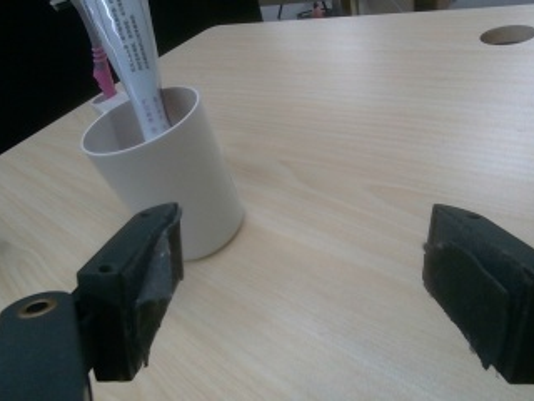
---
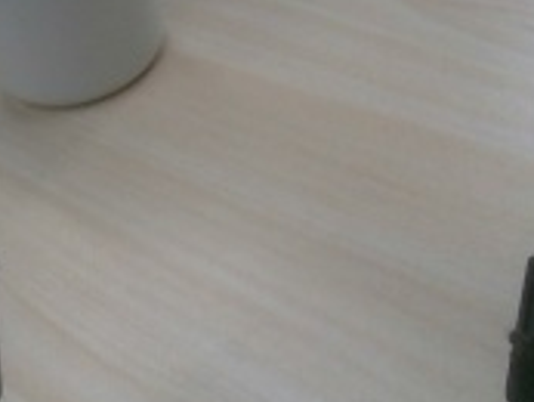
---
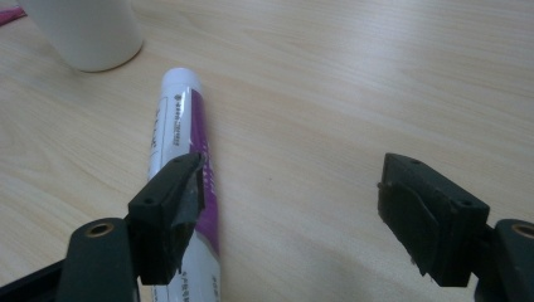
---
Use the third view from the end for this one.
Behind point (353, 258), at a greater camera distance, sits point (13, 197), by 7.3 inches.
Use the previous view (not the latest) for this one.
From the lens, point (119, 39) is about 9.4 inches away.
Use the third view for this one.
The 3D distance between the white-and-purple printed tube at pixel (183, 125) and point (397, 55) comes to 7.2 inches.
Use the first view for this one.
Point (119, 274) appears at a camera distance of 2.6 inches.
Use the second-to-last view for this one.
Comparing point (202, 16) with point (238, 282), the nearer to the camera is point (238, 282).
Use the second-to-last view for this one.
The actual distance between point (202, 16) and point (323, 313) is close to 6.0 inches.
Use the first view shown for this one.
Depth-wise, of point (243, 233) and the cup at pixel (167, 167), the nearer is the cup at pixel (167, 167).
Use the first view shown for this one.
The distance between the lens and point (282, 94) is 16.2 inches.
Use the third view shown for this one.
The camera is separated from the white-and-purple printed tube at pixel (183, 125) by 6.0 inches.
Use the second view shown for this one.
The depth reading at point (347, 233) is 7.6 inches.
